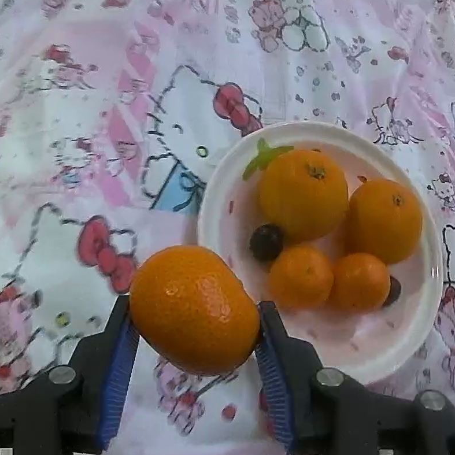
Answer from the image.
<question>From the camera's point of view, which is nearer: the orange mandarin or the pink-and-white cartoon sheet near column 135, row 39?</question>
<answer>The orange mandarin.</answer>
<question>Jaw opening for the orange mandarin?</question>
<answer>Roughly 42 millimetres.</answer>
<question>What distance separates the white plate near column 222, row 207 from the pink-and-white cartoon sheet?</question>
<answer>Roughly 162 millimetres.</answer>
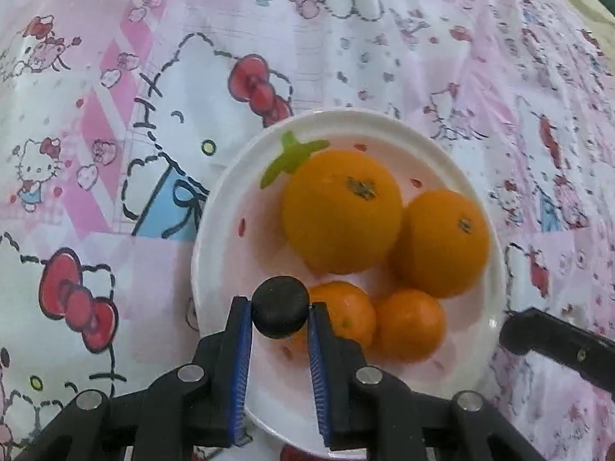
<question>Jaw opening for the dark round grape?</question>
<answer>Roughly 21 millimetres.</answer>
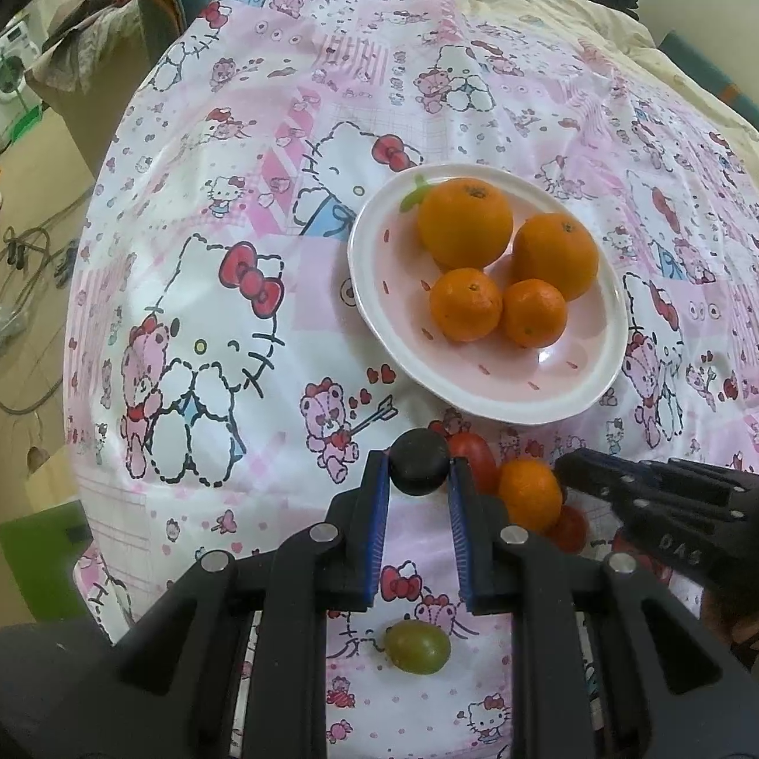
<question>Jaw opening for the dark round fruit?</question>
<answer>Roughly 20 millimetres.</answer>
